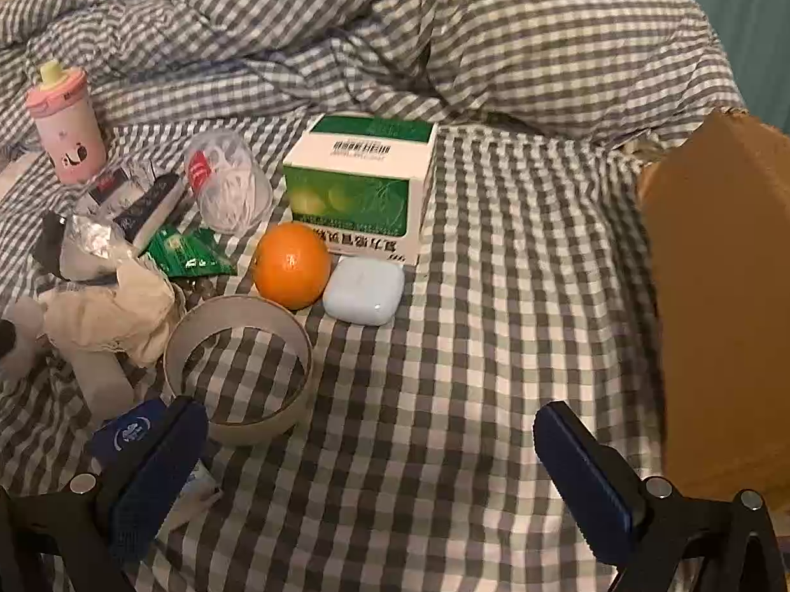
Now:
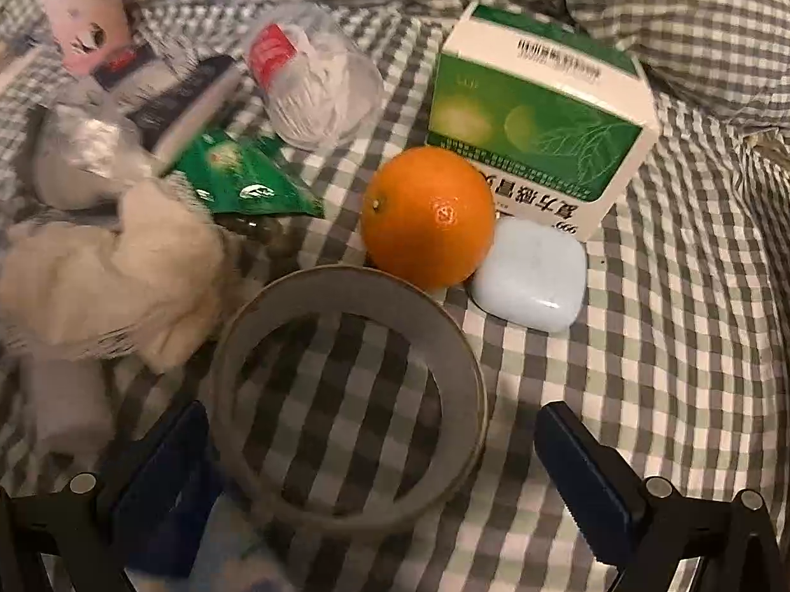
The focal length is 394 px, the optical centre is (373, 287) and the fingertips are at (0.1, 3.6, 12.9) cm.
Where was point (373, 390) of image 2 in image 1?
[261, 368]
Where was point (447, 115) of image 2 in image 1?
[298, 200]
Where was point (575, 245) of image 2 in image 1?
[394, 268]
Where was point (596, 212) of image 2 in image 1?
[411, 242]
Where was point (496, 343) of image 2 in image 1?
[341, 336]
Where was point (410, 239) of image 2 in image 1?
[274, 279]
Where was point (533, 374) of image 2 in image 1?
[366, 352]
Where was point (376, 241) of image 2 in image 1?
[258, 282]
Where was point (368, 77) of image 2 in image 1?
[264, 180]
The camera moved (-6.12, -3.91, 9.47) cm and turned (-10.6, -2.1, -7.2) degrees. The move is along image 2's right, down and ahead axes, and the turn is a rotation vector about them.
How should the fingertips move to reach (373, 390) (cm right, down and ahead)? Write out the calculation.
In image 1: (261, 368)
Lens distortion: small
Corrected for the turn = (261, 368) rotated by (10.6, 2.1, 7.2) degrees = (274, 280)
Parallax in y = 280 - 390 = -110 px
Pixels from centre = 280 - 287 = -7 px
Depth = (focal length * move down - pixels from centre * move ahead) / parallax = (394 * (-3.91) - (-7) * 9.47) / (-110) = (-1540.54 - (-66.29)) / (-110) = -1474.25 / (-110) = 13.4 cm
Right of the camera = (x - centre x) * depth / focal length = (373 - 373) * 13.4 / 394 = 0.0 cm
Down from the camera = (y - centre y) * depth / focal length = (390 - 287) * 13.4 / 394 = 3.5 cm
Offset = (right, down, depth) - fingertips = (0.0, 3.5, 13.4) - (0.1, 3.6, 12.9) = (-0.1, -0.1, 0.5) cm
If I closed now, would that point be between the fingertips? yes
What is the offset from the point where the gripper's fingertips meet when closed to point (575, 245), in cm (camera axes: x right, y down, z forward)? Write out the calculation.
In image 1: (394, 268)
Lens distortion: too large to triangulate
Estimated depth ~ 15.4 cm
Right of the camera ~ 8.7 cm
Down from the camera ~ -1.8 cm
Offset = (right, down, depth) - fingertips = (8.7, -1.8, 15.4) - (0.1, 3.6, 12.9) = (8.6, -5.4, 2.5) cm
If I closed now, would that point be between the fingertips? no
